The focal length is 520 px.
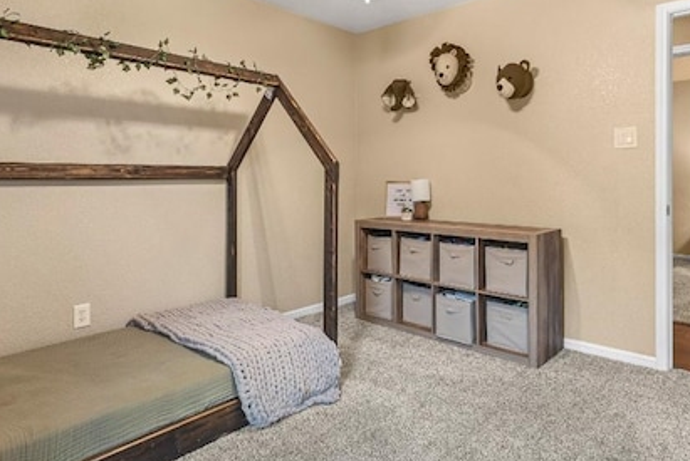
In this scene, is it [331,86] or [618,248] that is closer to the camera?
[618,248]

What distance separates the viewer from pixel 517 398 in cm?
263

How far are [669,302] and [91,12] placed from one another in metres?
3.58

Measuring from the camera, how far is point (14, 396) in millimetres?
2114

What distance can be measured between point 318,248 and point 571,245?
191 cm

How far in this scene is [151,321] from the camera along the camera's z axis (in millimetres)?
2973

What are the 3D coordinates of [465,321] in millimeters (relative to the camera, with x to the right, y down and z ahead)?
(776, 568, 3338)

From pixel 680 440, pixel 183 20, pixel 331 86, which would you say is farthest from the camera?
pixel 331 86

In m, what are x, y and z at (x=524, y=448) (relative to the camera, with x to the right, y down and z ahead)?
(0.74, 0.88, 2.17)

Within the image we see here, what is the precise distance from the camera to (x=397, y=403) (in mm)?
2602

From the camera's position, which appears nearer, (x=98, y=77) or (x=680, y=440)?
(x=680, y=440)

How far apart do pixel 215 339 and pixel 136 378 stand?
1.38ft

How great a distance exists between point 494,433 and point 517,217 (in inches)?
64.2

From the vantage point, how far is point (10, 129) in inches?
103

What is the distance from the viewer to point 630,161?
2926 mm

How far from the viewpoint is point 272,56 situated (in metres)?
3.76

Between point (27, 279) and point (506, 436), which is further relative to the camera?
point (27, 279)

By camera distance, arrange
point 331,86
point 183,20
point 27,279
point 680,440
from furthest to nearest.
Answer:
1. point 331,86
2. point 183,20
3. point 27,279
4. point 680,440

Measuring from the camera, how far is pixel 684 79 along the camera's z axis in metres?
5.91

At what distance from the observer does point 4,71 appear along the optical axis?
259 cm

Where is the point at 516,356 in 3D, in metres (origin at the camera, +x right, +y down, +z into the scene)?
(1.02, 0.74, 3.11)

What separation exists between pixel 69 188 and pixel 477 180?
2.56 meters

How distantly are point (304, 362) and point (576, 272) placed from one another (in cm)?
181
